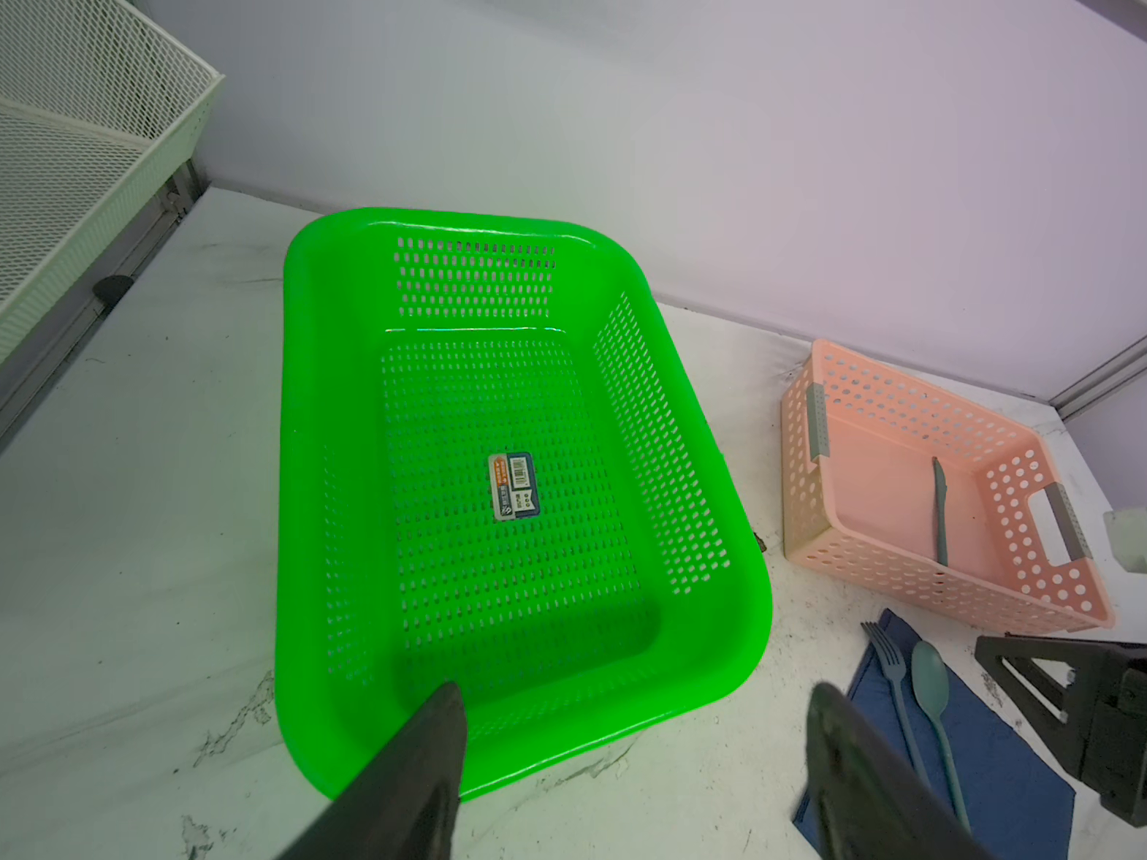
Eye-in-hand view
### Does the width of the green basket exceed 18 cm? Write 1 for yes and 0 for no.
1

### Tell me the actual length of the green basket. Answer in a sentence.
Judging from the image, the green basket is about 37.6 cm long.

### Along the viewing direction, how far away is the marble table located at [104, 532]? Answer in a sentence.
In this image, the depth of the marble table is roughly 29.8 cm.

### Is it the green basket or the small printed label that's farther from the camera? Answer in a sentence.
Between the green basket and the small printed label, the greater distance from the camera belongs to the small printed label.

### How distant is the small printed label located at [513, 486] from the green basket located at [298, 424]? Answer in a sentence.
Going straight from the green basket to the small printed label covers 15.8 cm.

